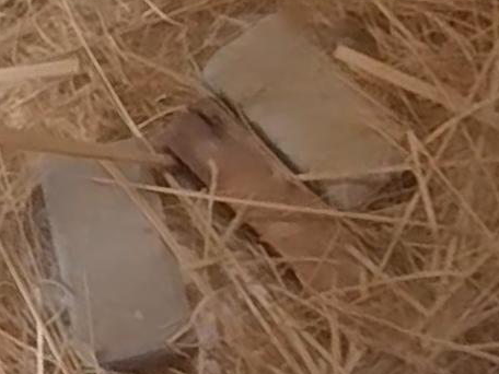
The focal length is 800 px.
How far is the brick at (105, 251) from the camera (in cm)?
74.4
